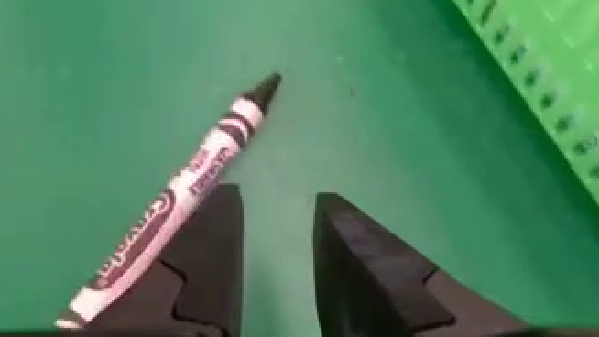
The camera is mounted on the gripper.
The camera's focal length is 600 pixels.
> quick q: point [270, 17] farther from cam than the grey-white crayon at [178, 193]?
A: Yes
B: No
A
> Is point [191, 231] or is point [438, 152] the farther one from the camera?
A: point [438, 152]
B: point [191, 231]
A
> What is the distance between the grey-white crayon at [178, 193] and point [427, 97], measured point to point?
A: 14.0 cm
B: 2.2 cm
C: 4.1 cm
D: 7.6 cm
D
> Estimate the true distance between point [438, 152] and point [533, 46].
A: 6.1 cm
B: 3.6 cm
B
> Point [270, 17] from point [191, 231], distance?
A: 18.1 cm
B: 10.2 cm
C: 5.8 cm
B
